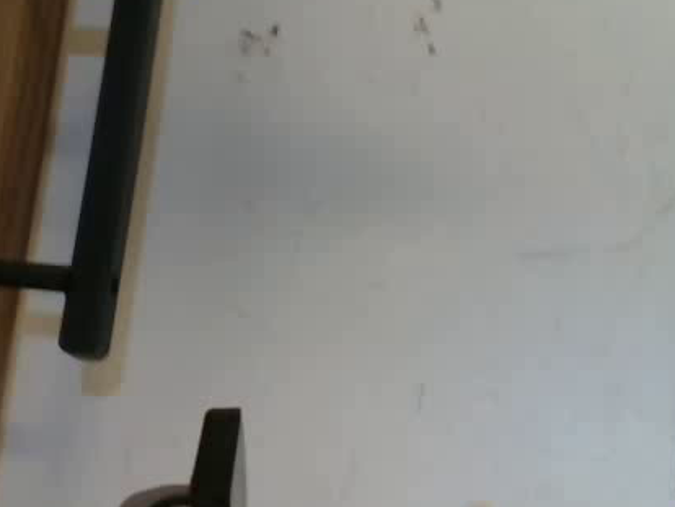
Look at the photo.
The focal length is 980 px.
Measured from the camera, the handle located at <116, 119> is 35.1 cm away.
The point at <499, 437> lies at roughly 38.0 cm from the camera.
The point at <155, 315> lies at roughly 40.4 cm from the camera.
The camera sees the point at <600, 106> at a depth of 40.9 cm.
Relative to the camera, the point at <31, 431> sits at a depth of 39.6 cm.
